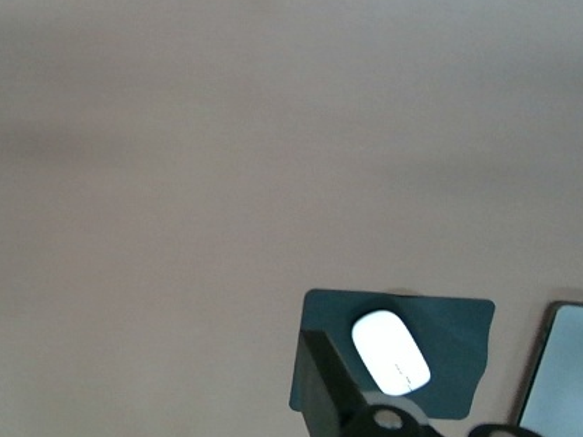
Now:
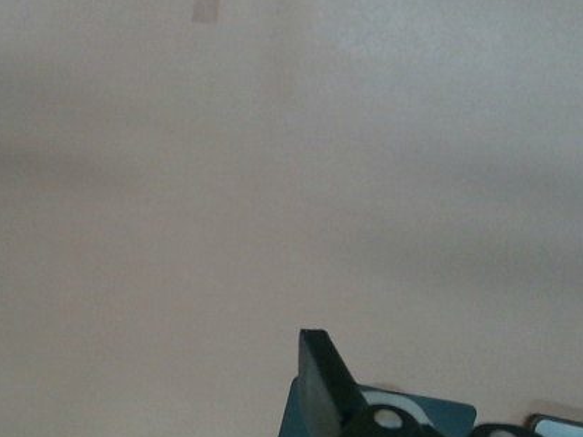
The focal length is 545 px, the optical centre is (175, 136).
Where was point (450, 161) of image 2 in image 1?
[445, 53]
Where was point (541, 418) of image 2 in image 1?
[562, 304]
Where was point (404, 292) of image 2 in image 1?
[409, 195]
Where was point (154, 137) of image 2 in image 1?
[130, 67]
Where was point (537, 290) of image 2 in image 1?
[549, 177]
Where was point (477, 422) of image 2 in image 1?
[496, 315]
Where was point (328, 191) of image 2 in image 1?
[318, 100]
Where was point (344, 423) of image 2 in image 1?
on the gripper
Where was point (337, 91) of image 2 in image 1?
out of view
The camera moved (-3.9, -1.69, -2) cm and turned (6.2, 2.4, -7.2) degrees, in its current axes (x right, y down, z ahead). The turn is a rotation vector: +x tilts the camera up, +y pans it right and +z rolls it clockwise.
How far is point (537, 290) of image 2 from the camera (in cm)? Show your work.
In image 1: (549, 177)
Lens distortion: small
Corrected for the turn = (549, 177) rotated by (-6.2, -2.4, 7.2) degrees = (511, 280)
Shift in x = 511 - 537 = -26 px
Pixels from centre = 511 - 175 = 336 px
Depth = (focal length · move right - pixels from centre · move ahead) / shift = (545 · (-3.9) - 336 · (-2)) / (-26) = (-2125.5 - (-672)) / (-26) = -1453.5 / (-26) = 55.9 cm
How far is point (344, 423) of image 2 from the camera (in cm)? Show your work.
In image 1: it moves with the camera, so can't triangulate
Depth by eye ≈ 11.1 cm
